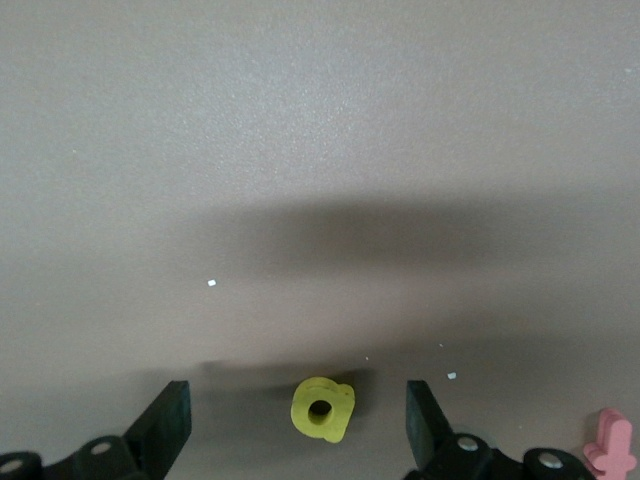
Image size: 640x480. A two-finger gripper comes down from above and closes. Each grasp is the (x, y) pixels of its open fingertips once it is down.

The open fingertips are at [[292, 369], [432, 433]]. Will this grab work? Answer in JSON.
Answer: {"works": false, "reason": "slips"}

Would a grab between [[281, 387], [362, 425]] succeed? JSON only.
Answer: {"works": true}

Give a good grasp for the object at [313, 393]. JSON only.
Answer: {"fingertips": [[268, 400], [376, 412]]}

